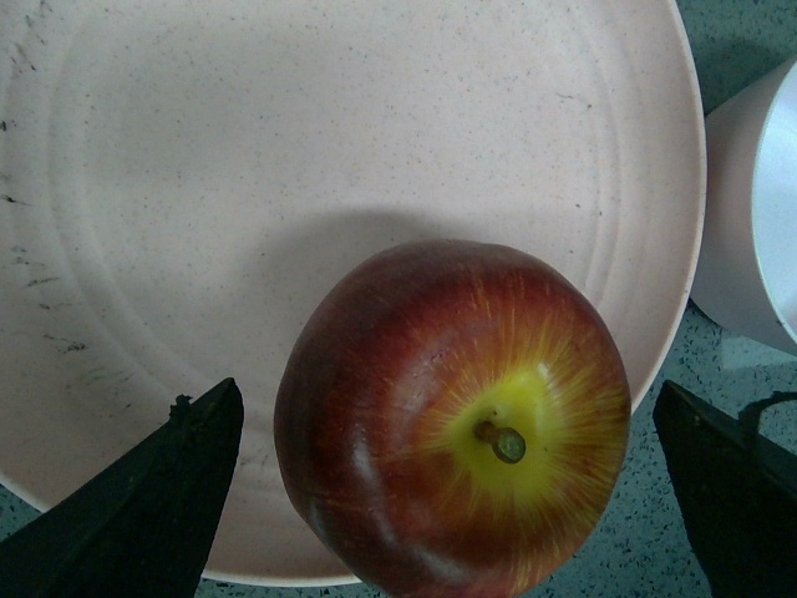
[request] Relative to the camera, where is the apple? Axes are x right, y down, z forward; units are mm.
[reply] 10, 18, 88
